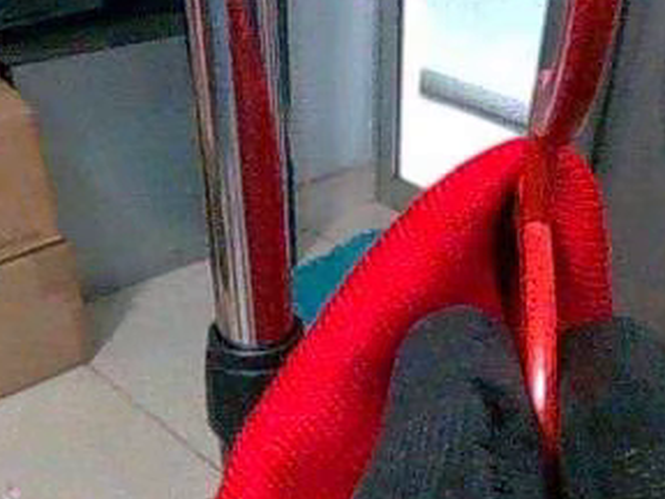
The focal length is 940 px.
(1) I'd like to know the distance between point [264, 416] and the red stem located at [539, 306].
(1) 5 millimetres
(2) 9 millimetres
(3) 34 millimetres
(4) 18 millimetres
Solution: 3
(2) Please verify whether the lens is less than 60 millimetres from the red stem located at [539, 306].
(1) No
(2) Yes
Solution: 1
(3) Camera-to-point [610, 338] range?
(1) 40 millimetres
(2) 82 millimetres
Solution: 2
(4) Report the depth value at point [416, 336].
(1) 308 millimetres
(2) 163 millimetres
(3) 86 millimetres
Solution: 3
(5) What is the distance between the camera and point [264, 416]?
(1) 103 millimetres
(2) 51 millimetres
(3) 26 millimetres
(4) 205 millimetres
Solution: 1
(6) Where along the depth axis is point [460, 181], counting from the camera?
(1) 54 millimetres
(2) 102 millimetres
(3) 15 millimetres
(4) 28 millimetres
Solution: 2
(7) Which is the more faraway one, point [338, 447] or point [633, 75]?
(1) point [633, 75]
(2) point [338, 447]
Solution: 1
(8) i need the depth for point [527, 382]
(1) 352 millimetres
(2) 745 millimetres
(3) 79 millimetres
(4) 167 millimetres
Solution: 3
